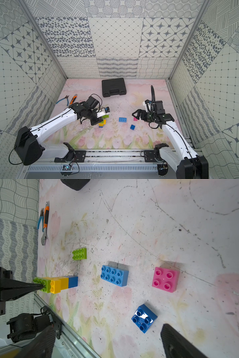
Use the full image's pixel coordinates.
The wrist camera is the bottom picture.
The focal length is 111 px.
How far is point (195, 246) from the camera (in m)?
0.162
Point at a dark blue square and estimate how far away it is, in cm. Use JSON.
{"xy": [144, 318], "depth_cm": 19.7}
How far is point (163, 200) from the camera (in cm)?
19.2
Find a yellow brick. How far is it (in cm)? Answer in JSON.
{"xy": [57, 284], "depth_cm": 30.5}
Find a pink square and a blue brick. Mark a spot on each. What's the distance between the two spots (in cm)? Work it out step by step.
Pink square: pixel (164, 279), depth ≈ 17.3 cm
Blue brick: pixel (73, 281), depth ≈ 35.9 cm
Difference across the image ≈ 20.0 cm
Depth difference = 35.9 - 17.3 = 18.6 cm
Distance = √(difference across the image² + depth difference²) = √(20.0² + 18.6²) = 27.3 cm
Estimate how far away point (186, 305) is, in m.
0.171
